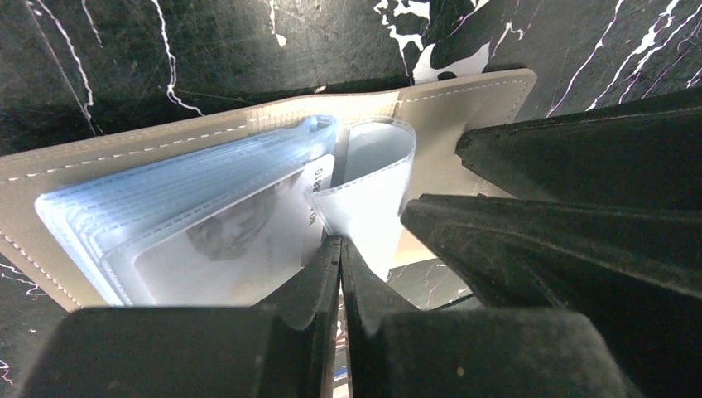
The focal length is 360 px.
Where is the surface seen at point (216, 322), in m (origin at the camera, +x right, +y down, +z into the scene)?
(-0.012, 0.011, 0.032)

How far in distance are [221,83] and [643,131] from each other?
0.351ft

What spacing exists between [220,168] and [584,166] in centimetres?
10.4

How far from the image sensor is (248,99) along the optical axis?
8.9cm

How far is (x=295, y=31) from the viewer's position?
0.265 feet

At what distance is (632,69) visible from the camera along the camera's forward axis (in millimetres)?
150

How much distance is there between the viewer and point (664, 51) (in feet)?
0.493

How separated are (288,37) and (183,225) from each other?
49 mm

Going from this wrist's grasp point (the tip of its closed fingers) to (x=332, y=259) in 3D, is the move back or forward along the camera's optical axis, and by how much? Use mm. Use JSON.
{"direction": "back", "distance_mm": 35}

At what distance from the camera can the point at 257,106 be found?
90mm

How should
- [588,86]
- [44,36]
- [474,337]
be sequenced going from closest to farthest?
1. [474,337]
2. [44,36]
3. [588,86]

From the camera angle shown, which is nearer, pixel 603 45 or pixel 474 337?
pixel 474 337

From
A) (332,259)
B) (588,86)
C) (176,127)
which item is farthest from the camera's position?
(588,86)

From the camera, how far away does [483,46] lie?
10.7cm

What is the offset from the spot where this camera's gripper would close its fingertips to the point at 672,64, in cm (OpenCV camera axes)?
(15.1, -8.0, 1.1)

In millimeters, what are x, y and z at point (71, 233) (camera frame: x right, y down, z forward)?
(-62, 7, 80)

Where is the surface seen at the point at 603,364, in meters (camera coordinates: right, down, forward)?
(0.022, 0.014, 0.030)

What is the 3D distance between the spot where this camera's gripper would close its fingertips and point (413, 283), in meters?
0.115

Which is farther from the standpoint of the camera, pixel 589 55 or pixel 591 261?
pixel 589 55

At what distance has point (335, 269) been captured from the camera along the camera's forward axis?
0.108 metres

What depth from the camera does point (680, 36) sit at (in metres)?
0.146

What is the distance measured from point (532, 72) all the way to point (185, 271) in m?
0.128

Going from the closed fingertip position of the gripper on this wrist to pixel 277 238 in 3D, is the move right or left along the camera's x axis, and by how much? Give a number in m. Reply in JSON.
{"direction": "left", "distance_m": 0.017}

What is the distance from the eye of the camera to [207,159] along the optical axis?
87mm

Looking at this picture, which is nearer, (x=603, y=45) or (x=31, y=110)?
(x=31, y=110)

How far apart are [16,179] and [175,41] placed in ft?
0.153
